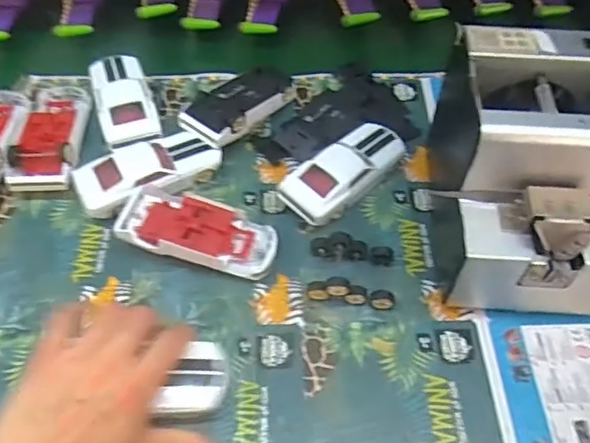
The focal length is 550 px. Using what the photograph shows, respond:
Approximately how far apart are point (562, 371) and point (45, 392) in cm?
36.9

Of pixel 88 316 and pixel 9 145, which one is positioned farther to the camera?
pixel 9 145

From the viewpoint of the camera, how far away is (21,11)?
67.2 cm

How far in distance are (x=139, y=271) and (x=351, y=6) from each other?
1.332 ft

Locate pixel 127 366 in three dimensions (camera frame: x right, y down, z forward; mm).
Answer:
(-110, 95, 366)

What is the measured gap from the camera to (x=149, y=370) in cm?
37.4

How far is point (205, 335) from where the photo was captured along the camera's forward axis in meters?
0.439

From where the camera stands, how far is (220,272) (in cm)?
47.2

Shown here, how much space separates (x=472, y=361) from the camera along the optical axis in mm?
429

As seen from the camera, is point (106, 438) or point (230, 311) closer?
point (106, 438)

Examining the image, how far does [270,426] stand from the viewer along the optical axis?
0.400 metres

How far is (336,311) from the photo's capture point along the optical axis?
17.89 inches

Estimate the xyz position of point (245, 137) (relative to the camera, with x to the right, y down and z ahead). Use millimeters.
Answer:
(-50, -86, 568)

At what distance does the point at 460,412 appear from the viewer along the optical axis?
404 mm

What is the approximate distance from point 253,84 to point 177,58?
19.8 centimetres

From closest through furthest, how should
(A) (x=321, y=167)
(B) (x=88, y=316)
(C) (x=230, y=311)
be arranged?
(B) (x=88, y=316), (C) (x=230, y=311), (A) (x=321, y=167)

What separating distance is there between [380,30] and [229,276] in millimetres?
402

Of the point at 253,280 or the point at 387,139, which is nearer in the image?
the point at 253,280

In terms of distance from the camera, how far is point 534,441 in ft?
1.281

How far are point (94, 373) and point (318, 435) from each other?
0.160 m

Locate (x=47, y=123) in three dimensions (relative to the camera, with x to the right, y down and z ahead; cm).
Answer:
(-23.2, -9.1, 52.4)

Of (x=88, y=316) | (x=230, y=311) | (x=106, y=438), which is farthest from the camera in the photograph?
(x=230, y=311)

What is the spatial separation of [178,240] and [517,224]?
0.265 metres
